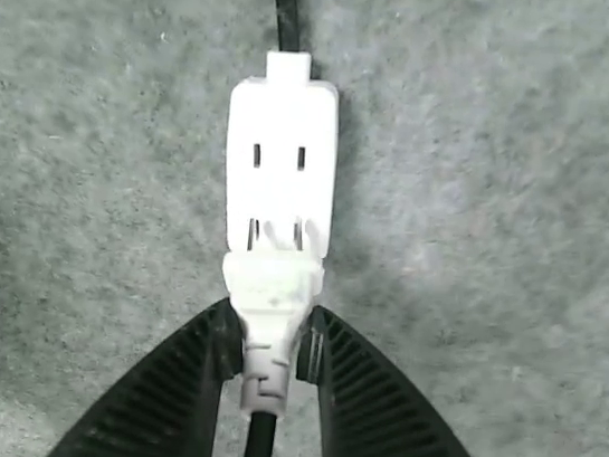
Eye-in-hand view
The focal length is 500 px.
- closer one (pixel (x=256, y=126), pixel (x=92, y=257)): Pixel (x=256, y=126).
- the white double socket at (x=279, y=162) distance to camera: 13.7 cm.
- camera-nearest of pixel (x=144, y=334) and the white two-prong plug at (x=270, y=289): The white two-prong plug at (x=270, y=289).
